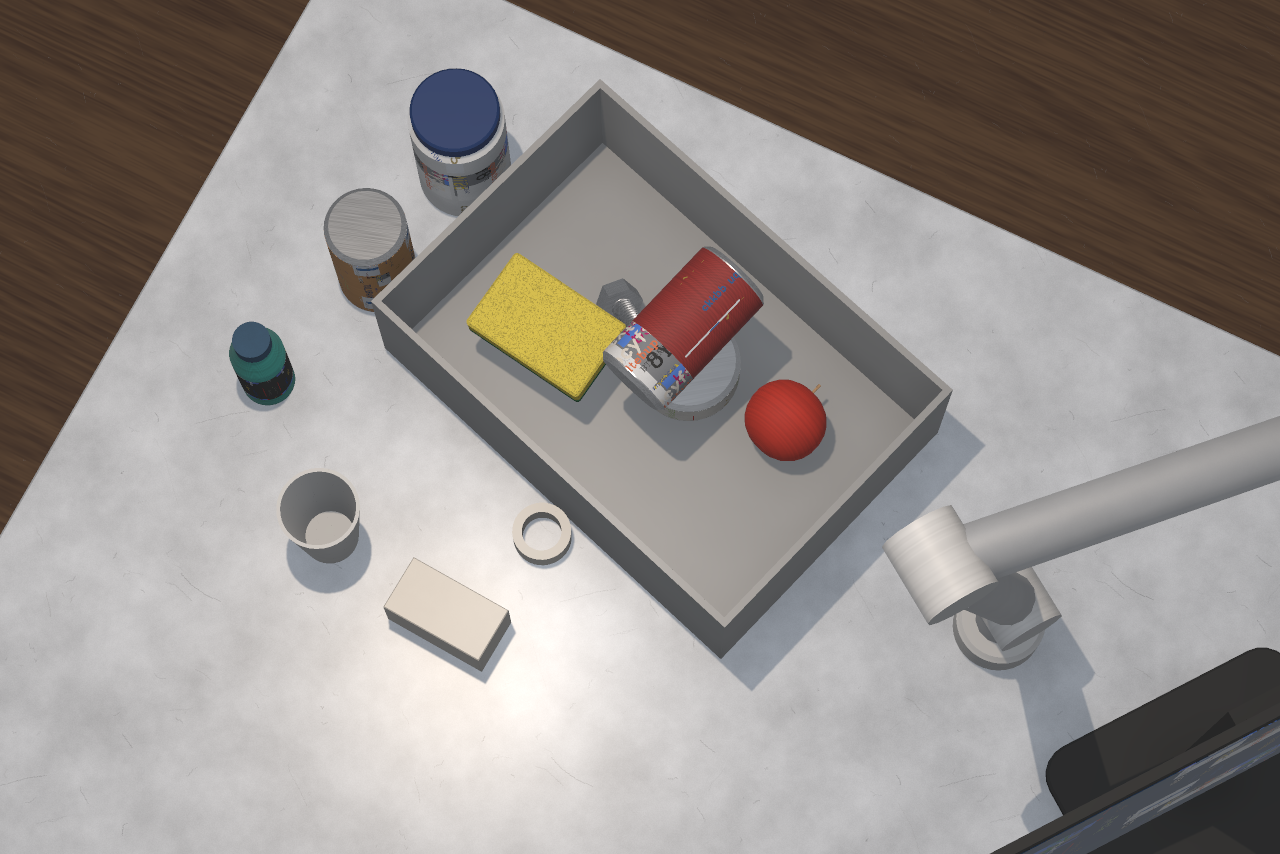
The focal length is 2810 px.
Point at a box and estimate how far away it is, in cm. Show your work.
Position in the image: (447, 614)
Opposite edges: (396, 585), (498, 643)
Size in pixels = √((498 - 396)² + (643 - 585)²) = 117 px
True size ≈ 9.3 cm
Depth = focal length · true size / size in pixels = 2810 · 9.3 / 117 = 223.4 cm
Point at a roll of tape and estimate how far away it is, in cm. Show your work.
Position in the image: (542, 513)
Opposite edges: (542, 503), (542, 564)
Size in pixels = 564 - 503 = 61 px
True size ≈ 5.0 cm
Depth = focal length · true size / size in pixels = 2810 · 5.0 / 61 = 230.3 cm
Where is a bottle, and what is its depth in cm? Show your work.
Position in the image: (261, 364)
Opposite edges: (236, 373), (286, 352)
Size in pixels = √((286 - 236)² + (373 - 352)²) = 54 px
True size ≈ 4.3 cm
Depth = focal length · true size / size in pixels = 2810 · 4.3 / 54 = 223.8 cm
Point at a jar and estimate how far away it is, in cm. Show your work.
Position in the image: (457, 137)
Opposite edges: (413, 150), (506, 130)
Size in pixels = √((506 - 413)² + (150 - 130)²) = 95 px
True size ≈ 7.6 cm
Depth = focal length · true size / size in pixels = 2810 · 7.6 / 95 = 224.8 cm
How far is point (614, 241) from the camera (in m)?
2.344
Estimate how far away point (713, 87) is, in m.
3.153
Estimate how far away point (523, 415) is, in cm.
230.2
